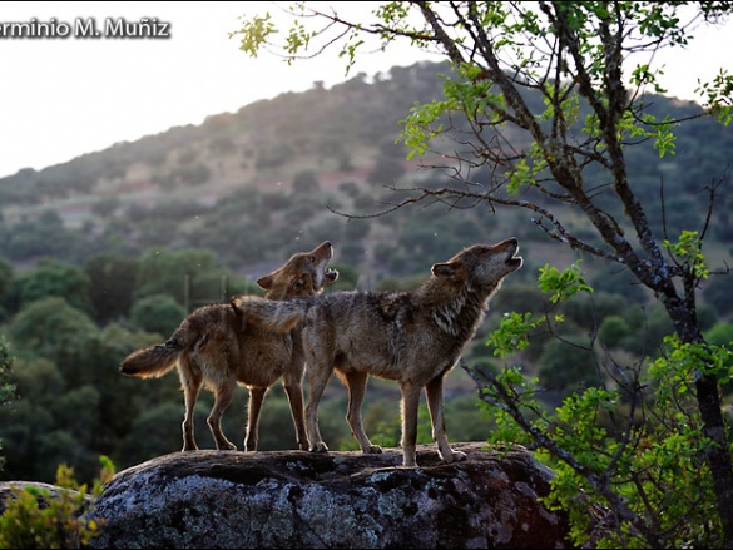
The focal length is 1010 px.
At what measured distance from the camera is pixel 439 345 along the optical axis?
10012 mm

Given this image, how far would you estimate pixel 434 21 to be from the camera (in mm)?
9668

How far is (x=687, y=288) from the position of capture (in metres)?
9.02

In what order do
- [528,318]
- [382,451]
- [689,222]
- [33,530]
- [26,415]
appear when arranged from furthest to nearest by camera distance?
[689,222] > [26,415] > [382,451] > [528,318] > [33,530]

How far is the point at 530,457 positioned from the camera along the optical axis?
10348 mm

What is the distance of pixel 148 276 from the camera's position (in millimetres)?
64914

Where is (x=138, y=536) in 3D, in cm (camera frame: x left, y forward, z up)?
(206, 906, -236)

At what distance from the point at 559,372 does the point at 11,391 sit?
102ft

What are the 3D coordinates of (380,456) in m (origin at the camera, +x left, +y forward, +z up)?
(-0.14, 10.35, -1.87)

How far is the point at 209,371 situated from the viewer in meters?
10.9

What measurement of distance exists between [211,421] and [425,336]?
8.60 ft

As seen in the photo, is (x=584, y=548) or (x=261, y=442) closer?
(x=584, y=548)

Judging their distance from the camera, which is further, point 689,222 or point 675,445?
point 689,222

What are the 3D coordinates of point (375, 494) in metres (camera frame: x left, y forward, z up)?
(-0.08, 9.14, -1.99)

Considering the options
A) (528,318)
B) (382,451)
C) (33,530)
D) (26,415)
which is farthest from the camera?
(26,415)

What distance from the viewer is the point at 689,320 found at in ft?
29.2

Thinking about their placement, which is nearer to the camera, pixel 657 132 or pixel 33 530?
pixel 33 530

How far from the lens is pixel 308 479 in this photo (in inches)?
376

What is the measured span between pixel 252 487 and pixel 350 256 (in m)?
70.0

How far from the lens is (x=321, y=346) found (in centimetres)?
1028

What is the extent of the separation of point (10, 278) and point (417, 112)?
5792cm

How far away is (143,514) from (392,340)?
9.53ft

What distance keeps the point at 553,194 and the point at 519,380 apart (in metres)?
1.77
